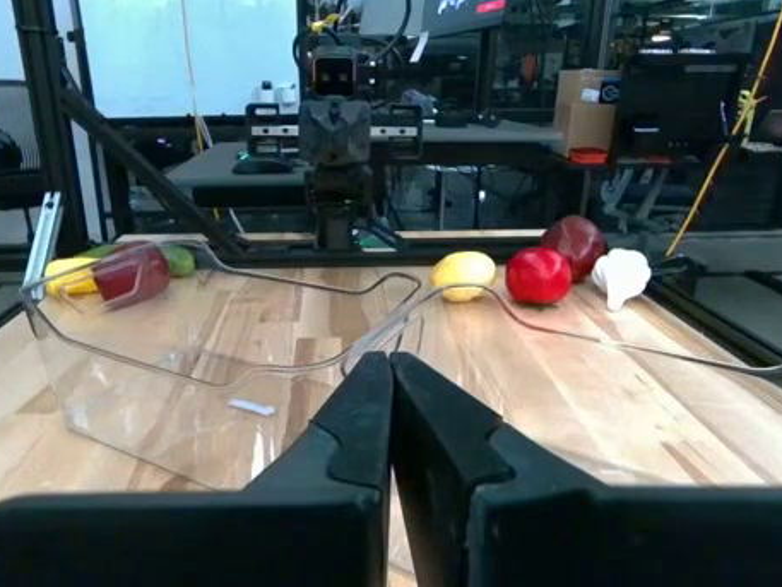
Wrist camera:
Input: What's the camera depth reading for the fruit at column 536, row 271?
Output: around 60.9 cm
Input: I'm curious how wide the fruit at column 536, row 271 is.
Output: around 6.9 cm
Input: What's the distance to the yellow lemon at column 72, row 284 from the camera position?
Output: around 64.7 cm
